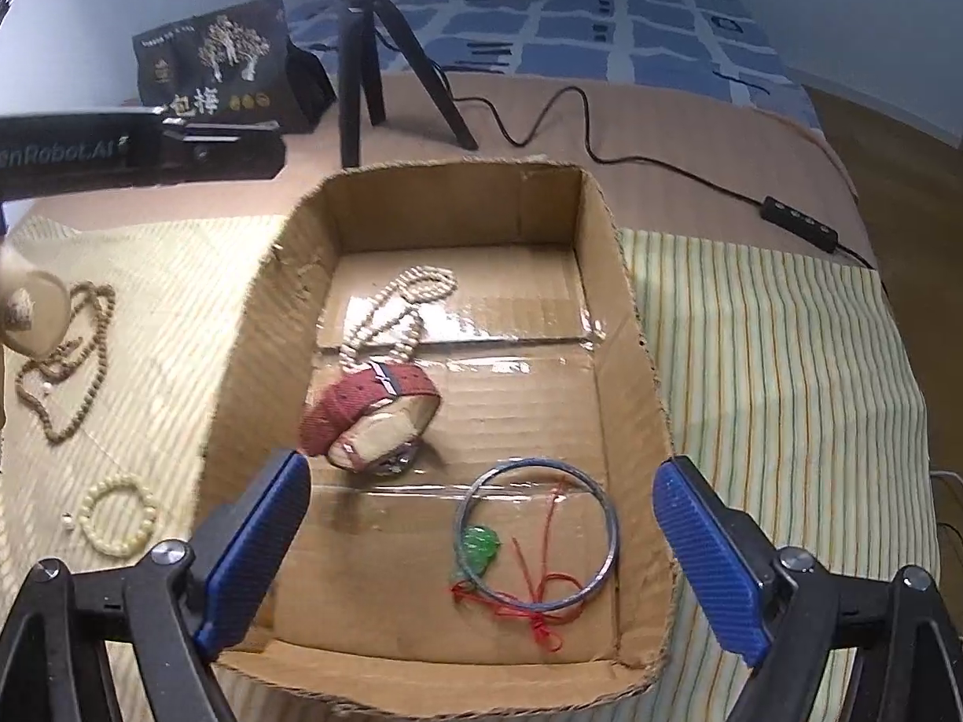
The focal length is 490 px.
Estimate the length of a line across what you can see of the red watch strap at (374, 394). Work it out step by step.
True size: about 6.1 cm
Opposite edges: (298, 431), (424, 371)
Apparent size = sqrt((424 - 298)^2 + (431 - 371)^2) = 140 px
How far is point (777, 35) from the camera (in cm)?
114.5
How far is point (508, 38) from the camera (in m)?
0.611
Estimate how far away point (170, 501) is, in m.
0.221
